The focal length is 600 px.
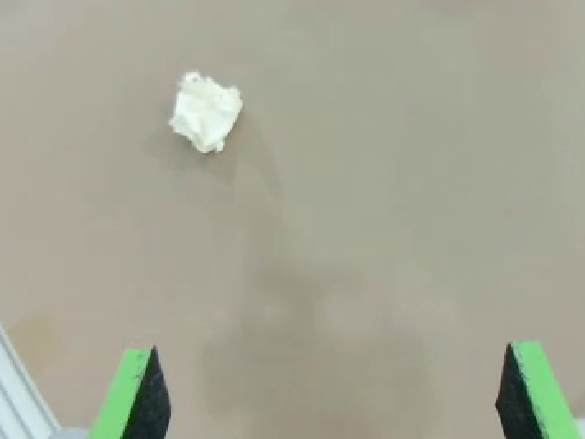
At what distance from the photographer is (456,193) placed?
457 millimetres

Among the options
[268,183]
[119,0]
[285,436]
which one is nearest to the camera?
[285,436]

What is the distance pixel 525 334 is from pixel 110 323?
321mm

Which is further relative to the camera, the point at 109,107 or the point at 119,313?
the point at 109,107

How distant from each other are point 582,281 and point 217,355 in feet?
0.966

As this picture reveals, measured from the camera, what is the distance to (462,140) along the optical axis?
0.464 m

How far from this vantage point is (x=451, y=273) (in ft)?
1.463

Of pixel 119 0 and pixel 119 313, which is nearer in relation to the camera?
pixel 119 313

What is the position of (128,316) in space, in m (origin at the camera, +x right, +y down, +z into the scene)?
(-0.126, 0.074, 0.443)

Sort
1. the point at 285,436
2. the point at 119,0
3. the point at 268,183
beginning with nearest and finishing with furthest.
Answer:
the point at 285,436 → the point at 268,183 → the point at 119,0

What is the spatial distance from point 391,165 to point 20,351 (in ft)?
1.090

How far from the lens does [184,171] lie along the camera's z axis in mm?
462

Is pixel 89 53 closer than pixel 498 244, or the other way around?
pixel 498 244

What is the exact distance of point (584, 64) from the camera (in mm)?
476

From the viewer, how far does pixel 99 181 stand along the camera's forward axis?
0.462 meters

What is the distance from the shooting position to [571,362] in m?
0.432

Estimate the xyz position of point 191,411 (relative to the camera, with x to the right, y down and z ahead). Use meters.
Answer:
(-0.077, 0.144, 0.430)

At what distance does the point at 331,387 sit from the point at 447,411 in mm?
91

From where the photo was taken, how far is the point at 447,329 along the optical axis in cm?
43.9

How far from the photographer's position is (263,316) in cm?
44.2

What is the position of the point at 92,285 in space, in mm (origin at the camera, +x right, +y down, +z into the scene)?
(-156, 52, 447)

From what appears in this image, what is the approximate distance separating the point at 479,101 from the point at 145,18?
29.3 centimetres

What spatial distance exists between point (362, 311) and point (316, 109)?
0.163 metres
